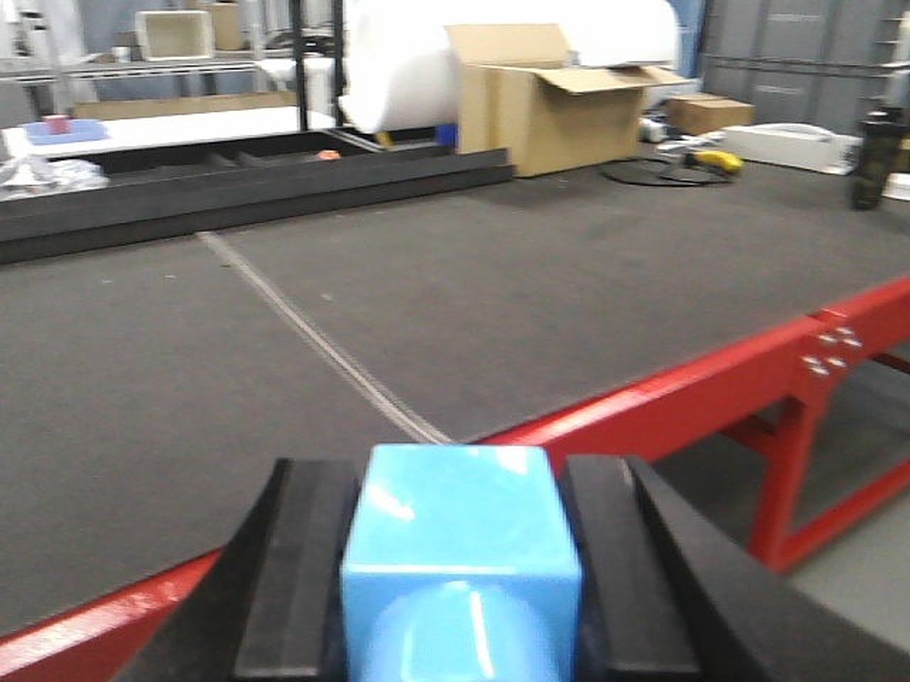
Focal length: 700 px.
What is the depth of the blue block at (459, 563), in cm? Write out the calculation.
Physical size ≈ 2.9 cm
Edge pixels: (343, 563), (579, 563)
Apparent size = 579 − 343 = 236 px
Distance from the camera = focal length × physical size / apparent size = 700 × 2.9 / 236 = 8.6 cm
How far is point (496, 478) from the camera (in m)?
0.106
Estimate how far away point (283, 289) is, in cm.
108.0
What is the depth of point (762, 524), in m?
1.114
